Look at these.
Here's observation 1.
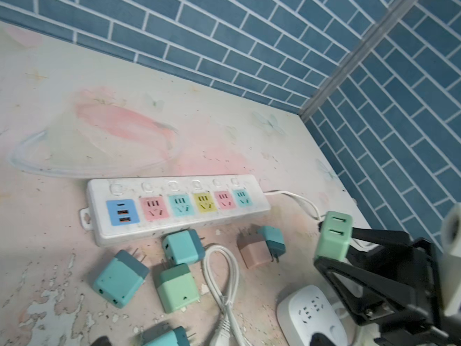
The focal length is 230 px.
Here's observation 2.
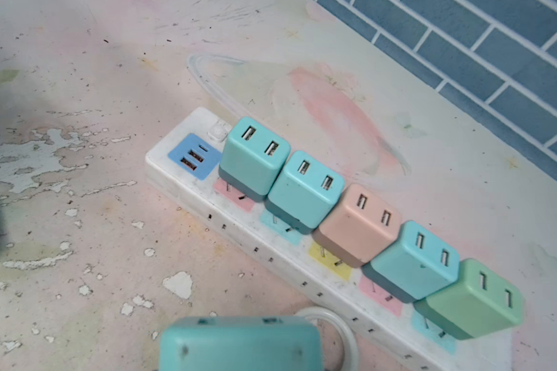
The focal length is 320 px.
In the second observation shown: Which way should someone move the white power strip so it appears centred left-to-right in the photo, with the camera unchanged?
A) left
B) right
A
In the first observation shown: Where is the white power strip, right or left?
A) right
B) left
B
